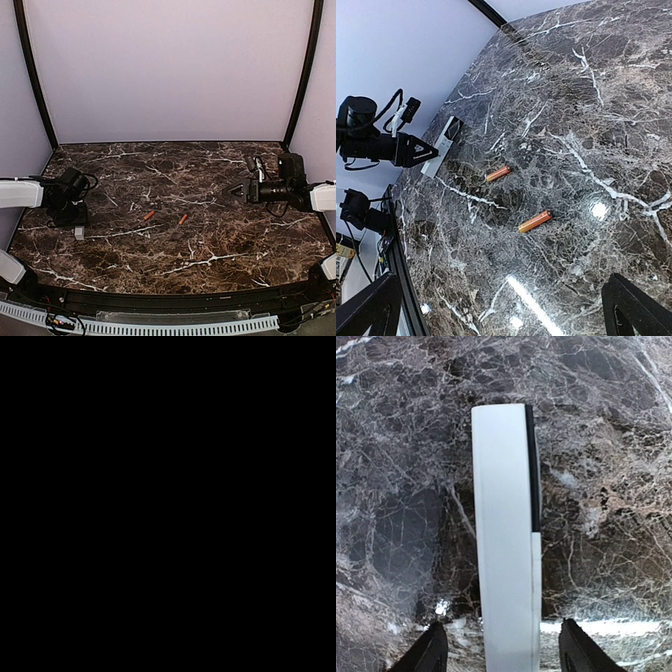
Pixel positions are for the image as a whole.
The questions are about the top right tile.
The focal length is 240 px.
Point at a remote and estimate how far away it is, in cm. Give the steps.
Position in the image: (441, 148)
Endpoints: (426, 174), (457, 118)
Span in the image = √((457 - 426)² + (174 - 118)²) = 64 px
True span ≈ 15.6 cm
Distance from the camera = focal length × true span / span in the image = 240 × 15.6 / 64 = 58.5 cm
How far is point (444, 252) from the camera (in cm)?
37.7
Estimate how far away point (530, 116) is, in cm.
38.1
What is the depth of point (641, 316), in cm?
6.2
